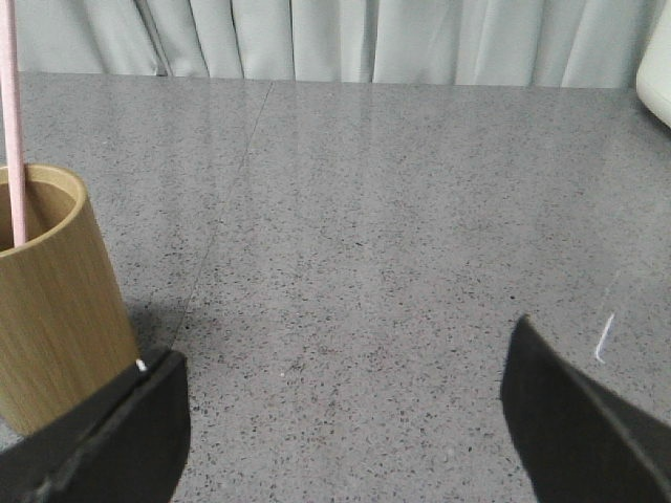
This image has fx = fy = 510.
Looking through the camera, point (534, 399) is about 9.8 cm away.
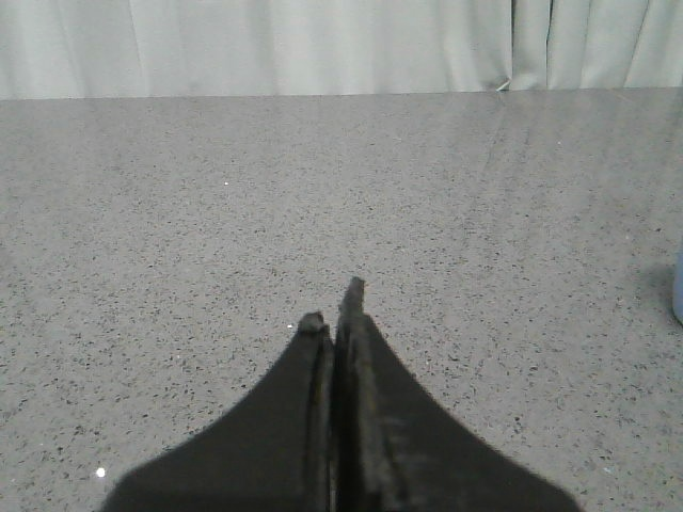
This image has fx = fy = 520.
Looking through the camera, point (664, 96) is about 75.3 cm away.
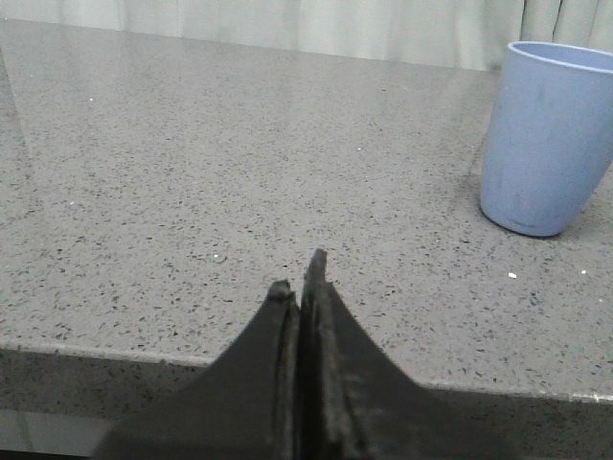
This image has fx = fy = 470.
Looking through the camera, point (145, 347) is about 18.8 cm away.
